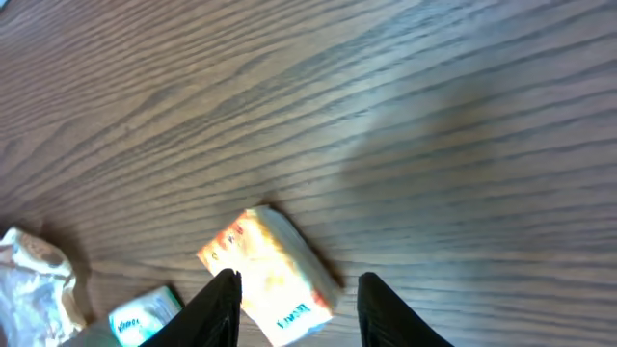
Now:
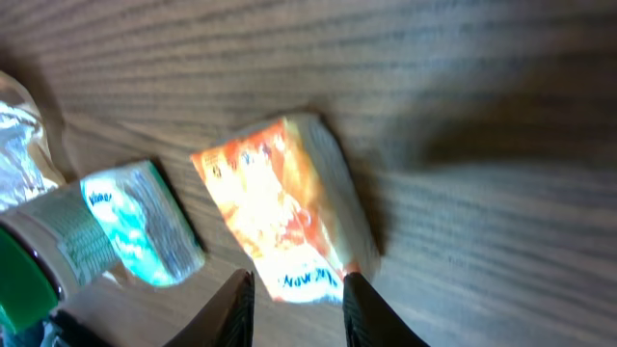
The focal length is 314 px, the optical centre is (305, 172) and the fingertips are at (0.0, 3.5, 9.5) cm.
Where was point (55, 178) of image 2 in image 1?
[79, 321]
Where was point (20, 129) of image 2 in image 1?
[52, 285]
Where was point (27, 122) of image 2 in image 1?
[60, 278]
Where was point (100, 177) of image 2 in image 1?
[128, 306]
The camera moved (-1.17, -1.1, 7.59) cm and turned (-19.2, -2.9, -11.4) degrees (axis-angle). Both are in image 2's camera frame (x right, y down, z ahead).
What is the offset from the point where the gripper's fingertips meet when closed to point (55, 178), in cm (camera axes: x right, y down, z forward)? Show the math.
In image 1: (79, 321)
Lens distortion: small
Without the rotation = (79, 321) rotated by (19.2, 2.9, 11.4) degrees = (104, 164)
Shift in x = 104 - 55 = 49 px
Pixels from centre = 104 - 305 = -201 px
Depth = (focal length * move right - pixels from centre * move ahead) / shift = (314 * (-1.17) - (-201) * 7.59) / 49 = (-367.38 - (-1525.59)) / 49 = 1158.21 / 49 = 23.6 cm
Right of the camera ≈ -19.1 cm
Down from the camera ≈ 0.5 cm
From the fingertips = (right, down, depth) - fingertips = (-19.1, 0.5, 23.6) - (0.0, 3.5, 9.5) = (-19.1, -3.0, 14.1) cm
Between the fingers? no
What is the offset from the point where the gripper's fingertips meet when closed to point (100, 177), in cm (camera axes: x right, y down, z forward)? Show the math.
In image 1: (128, 306)
Lens distortion: small
Without the rotation = (128, 306) rotated by (19.2, 2.9, 11.4) degrees = (147, 160)
Shift in x = 147 - 100 = 47 px
Pixels from centre = 147 - 305 = -158 px
Depth = (focal length * move right - pixels from centre * move ahead) / shift = (314 * (-1.17) - (-158) * 7.59) / 47 = (-367.38 - (-1199.22)) / 47 = 831.84 / 47 = 17.7 cm
Right of the camera = (x - centre x) * depth / focal length = (100 - 305) * 17.7 / 314 = -11.6 cm
Down from the camera = (y - centre y) * depth / focal length = (177 - 172) * 17.7 / 314 = 0.3 cm
From the fingertips = (right, down, depth) - fingertips = (-11.6, 0.3, 17.7) - (0.0, 3.5, 9.5) = (-11.6, -3.2, 8.2) cm
Between the fingers? no
